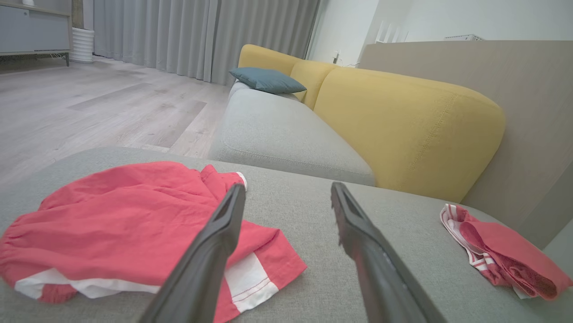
<question>Estimate how far the blue pillow @ (267, 80) lies from the spot at (76, 78) in the physical scene.
[1] 359 cm
[2] 178 cm</question>
<answer>[2] 178 cm</answer>
<question>Estimate depth: the blue pillow @ (267, 80).
[1] 164 cm
[2] 107 cm</question>
<answer>[1] 164 cm</answer>
<question>Compute the depth of the spot at (88, 260) in camera coordinates.
[1] 32 cm
[2] 16 cm
[3] 4 cm
[4] 8 cm</question>
<answer>[2] 16 cm</answer>
<question>Check the photo: how much farther is the spot at (231, 37) than the spot at (332, 110)?
[1] 190 cm
[2] 357 cm
[3] 54 cm
[4] 102 cm</question>
<answer>[1] 190 cm</answer>
<question>Determine whether the spot at (530, 160) is positioned at a distance of less than 30 cm from the camera.
[1] No
[2] Yes</question>
<answer>[1] No</answer>
<question>Compute the depth of the spot at (76, 78) in camera coordinates.
[1] 357 cm
[2] 189 cm</question>
<answer>[2] 189 cm</answer>
<question>From the camera, how far is the spot at (63, 38)?
[1] 98 cm
[2] 202 cm
[3] 23 cm
[4] 48 cm</question>
<answer>[2] 202 cm</answer>
